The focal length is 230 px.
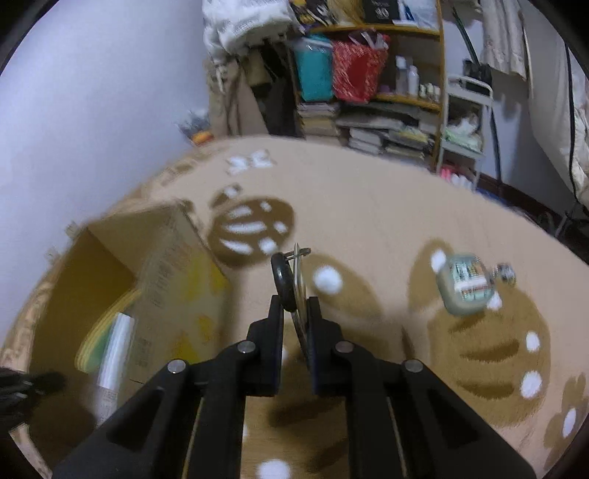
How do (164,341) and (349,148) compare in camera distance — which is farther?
(349,148)

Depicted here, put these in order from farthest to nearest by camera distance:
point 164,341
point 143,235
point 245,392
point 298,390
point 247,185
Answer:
point 247,185
point 143,235
point 298,390
point 164,341
point 245,392

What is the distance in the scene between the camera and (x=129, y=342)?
82mm

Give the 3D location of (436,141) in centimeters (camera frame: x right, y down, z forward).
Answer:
(59.2, -42.8, 73.0)

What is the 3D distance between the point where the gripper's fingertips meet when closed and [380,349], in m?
0.09

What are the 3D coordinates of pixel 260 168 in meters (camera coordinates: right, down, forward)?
(-0.056, -0.131, 0.372)

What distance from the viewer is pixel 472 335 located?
14.5cm

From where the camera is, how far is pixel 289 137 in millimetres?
1175

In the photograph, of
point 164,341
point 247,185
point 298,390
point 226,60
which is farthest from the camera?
point 226,60

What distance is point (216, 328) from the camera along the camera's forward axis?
18.4cm

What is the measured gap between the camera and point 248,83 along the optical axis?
0.90 metres

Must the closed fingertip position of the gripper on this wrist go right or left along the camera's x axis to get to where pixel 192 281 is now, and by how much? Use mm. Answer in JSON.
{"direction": "left", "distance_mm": 76}

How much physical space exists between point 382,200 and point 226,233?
0.20m

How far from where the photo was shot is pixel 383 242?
0.23 metres

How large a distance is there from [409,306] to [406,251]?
0.07 m

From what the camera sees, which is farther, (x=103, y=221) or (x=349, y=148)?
(x=349, y=148)

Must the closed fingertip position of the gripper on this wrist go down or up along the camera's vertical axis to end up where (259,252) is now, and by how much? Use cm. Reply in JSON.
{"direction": "up", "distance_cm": 2.9}

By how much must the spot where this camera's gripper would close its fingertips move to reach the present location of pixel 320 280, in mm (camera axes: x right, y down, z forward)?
(25, -3, 83)

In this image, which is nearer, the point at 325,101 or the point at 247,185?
the point at 247,185

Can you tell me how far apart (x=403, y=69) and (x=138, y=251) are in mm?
1061

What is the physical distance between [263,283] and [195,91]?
1352mm

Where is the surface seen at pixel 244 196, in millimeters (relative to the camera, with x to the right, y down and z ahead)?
(-69, -70, 316)

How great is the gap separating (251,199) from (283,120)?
1041 mm

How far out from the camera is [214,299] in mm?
188

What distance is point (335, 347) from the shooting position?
7.7 cm

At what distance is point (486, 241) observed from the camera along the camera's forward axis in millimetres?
206

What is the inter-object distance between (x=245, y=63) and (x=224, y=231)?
1.04 metres
